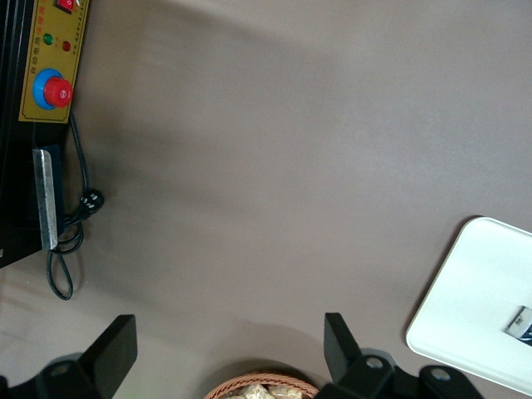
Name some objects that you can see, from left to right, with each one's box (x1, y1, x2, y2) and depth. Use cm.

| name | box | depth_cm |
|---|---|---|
| brown wicker basket | [204, 372, 318, 399] | 54.4 |
| white tray | [406, 218, 532, 396] | 52.6 |

